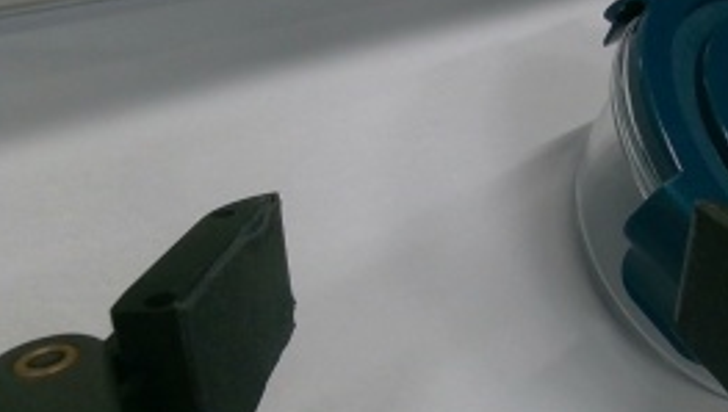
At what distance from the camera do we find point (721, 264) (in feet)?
0.30

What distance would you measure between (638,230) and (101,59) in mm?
169

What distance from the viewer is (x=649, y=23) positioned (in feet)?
0.53

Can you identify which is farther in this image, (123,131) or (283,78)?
(283,78)

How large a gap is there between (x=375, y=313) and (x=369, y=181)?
47 millimetres

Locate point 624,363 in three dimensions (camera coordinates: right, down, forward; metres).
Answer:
(0.084, 0.051, 0.181)

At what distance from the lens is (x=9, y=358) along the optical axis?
0.253ft

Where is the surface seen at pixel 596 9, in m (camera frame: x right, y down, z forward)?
(0.110, -0.093, 0.280)

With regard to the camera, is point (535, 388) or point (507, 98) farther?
point (507, 98)

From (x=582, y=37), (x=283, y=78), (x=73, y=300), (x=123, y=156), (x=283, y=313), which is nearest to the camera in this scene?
(x=283, y=313)

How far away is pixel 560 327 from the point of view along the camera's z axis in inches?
7.25

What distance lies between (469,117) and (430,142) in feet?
0.07

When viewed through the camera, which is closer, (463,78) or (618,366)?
(618,366)

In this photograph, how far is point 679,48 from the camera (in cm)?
16.1

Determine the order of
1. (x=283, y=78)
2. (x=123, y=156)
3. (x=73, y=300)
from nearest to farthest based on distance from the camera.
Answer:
(x=73, y=300) → (x=123, y=156) → (x=283, y=78)

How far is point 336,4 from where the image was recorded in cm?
24.2

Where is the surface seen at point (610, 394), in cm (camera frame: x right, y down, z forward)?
(7.6, 5.8, 17.4)

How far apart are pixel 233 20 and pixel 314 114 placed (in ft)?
0.15

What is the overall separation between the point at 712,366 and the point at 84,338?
0.10 meters

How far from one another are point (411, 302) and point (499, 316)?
0.03 m

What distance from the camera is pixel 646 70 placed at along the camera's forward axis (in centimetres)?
15.2

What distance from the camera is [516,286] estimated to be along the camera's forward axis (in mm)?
189

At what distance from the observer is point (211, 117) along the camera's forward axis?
0.20 metres
